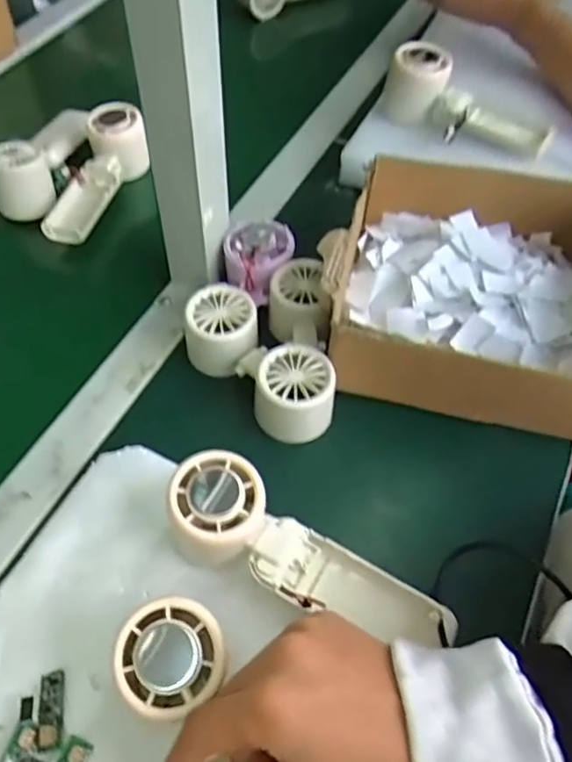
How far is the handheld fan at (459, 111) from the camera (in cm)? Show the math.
Edge pixels: (388, 73), (552, 136)
Real size ~ 16.6 cm
Size in the image = sqrt((552 - 388)**2 + (136 - 73)**2) = 176 px
Focal length ~ 610 px
Depth = focal length * real size / size in the image = 610 * 16.6 / 176 = 57.5 cm
